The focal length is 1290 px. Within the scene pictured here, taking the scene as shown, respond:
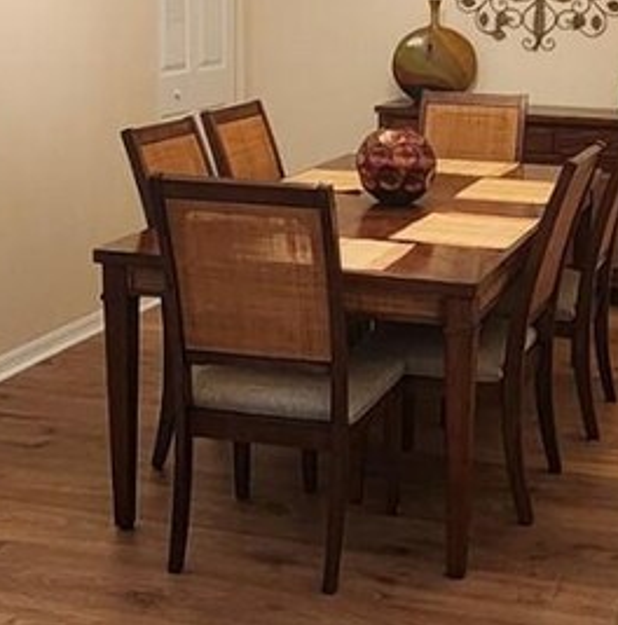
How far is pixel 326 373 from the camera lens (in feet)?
9.27

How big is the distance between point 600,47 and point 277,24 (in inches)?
58.9

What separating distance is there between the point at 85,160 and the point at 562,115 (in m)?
1.89

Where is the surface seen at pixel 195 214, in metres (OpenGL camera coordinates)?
(-0.24, 0.21, -2.74)

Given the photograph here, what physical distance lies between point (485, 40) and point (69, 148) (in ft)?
6.34

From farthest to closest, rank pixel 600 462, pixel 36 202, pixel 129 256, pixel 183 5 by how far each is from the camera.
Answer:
pixel 183 5
pixel 36 202
pixel 600 462
pixel 129 256

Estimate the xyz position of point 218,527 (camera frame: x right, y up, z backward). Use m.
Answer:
(-0.22, -0.53, -3.26)

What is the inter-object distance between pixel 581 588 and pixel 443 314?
71 centimetres

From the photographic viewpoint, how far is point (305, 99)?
5954 mm

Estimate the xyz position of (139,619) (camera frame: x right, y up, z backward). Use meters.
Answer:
(-0.36, -0.65, -2.83)

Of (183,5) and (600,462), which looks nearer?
(600,462)

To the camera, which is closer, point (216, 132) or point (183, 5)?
point (216, 132)

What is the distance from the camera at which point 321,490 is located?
3.45m

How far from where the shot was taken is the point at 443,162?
175 inches

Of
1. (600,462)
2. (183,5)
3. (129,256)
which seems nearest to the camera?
(129,256)

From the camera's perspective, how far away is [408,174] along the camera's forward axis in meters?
3.52

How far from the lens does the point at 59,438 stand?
389cm

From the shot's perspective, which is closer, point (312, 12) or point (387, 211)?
point (387, 211)

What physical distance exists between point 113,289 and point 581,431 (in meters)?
1.53

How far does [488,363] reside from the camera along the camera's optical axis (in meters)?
3.18

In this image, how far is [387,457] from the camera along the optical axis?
3382 millimetres

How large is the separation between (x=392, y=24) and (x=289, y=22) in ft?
1.63

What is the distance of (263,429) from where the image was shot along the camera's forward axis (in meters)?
2.90
